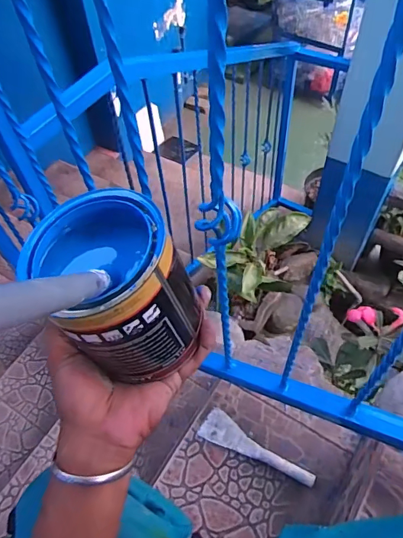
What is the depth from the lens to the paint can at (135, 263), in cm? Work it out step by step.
Edge pixels: (56, 206), (184, 361)
Physical span across the line of sight ~ 15.7 cm
Span in pixels = sqrt((184 - 56)**2 + (361 - 206)**2) = 201 px
Focal length ~ 430 px
Distance = focal length * physical span / span in pixels = 430 * 15.7 / 201 = 33.6 cm
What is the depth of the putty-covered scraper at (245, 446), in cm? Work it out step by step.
Edge pixels: (204, 420), (316, 476)
Physical span across the line of sight ~ 24.8 cm
Span in pixels = sqrt((316 - 204)**2 + (476 - 420)**2) = 125 px
Distance = focal length * physical span / span in pixels = 430 * 24.8 / 125 = 85.3 cm
